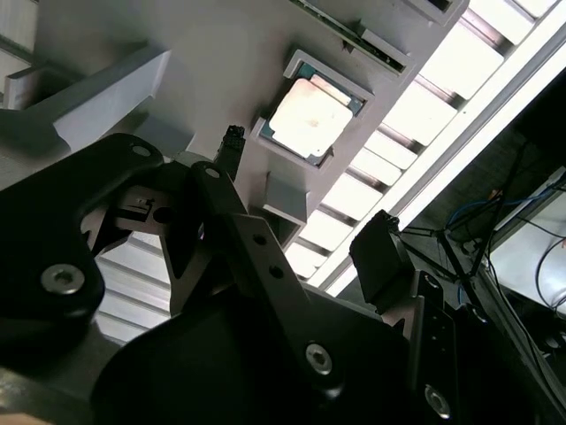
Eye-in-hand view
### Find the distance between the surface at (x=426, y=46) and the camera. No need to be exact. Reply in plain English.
From the lens, the surface at (x=426, y=46) is about 210 mm away.

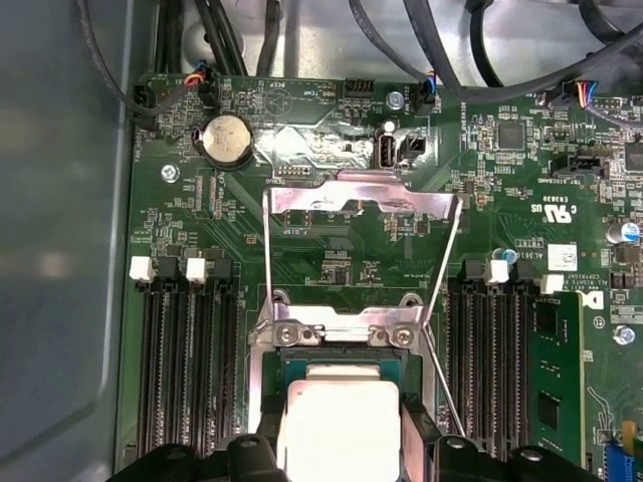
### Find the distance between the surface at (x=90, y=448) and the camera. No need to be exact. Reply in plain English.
From the lens, the surface at (x=90, y=448) is about 144 mm away.

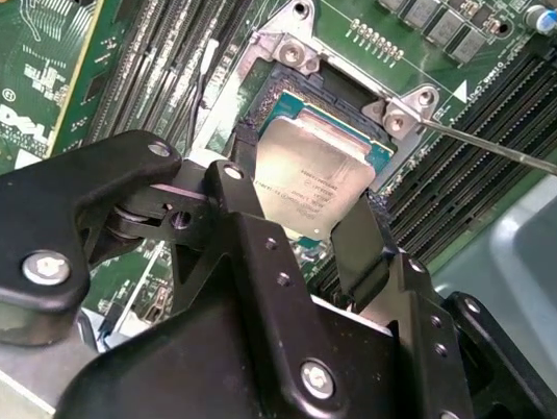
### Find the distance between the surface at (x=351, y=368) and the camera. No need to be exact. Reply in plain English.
From the lens, the surface at (x=351, y=368) is about 77 mm away.

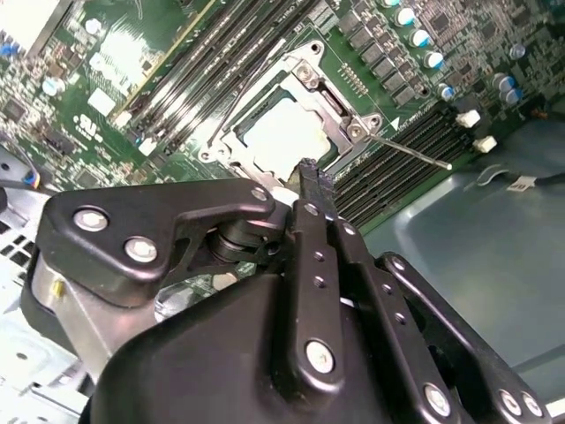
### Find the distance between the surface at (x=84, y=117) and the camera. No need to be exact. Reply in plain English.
From the lens, the surface at (x=84, y=117) is about 219 mm away.

